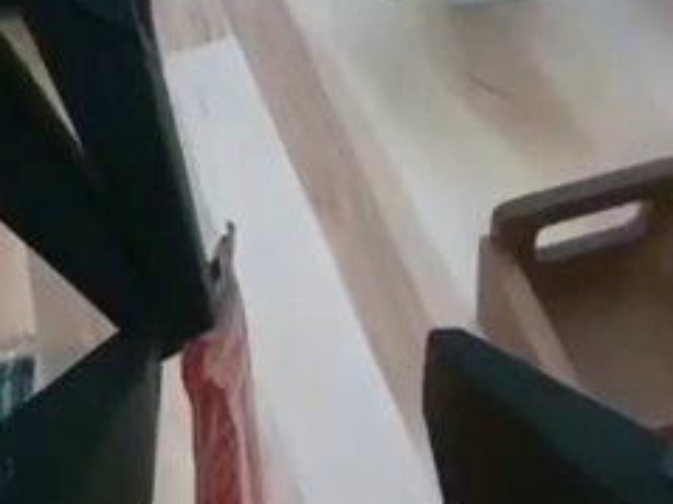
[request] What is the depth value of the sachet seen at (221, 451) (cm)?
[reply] 13.0 cm
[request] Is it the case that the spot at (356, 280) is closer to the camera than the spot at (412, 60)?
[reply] Yes
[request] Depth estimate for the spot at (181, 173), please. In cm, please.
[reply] 10.9 cm
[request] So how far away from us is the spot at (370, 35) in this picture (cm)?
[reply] 48.8 cm
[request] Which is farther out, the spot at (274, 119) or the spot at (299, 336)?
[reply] The spot at (274, 119)
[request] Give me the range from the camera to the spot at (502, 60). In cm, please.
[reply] 46.5 cm
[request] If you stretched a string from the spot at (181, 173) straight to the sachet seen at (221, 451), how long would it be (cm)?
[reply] 4.3 cm
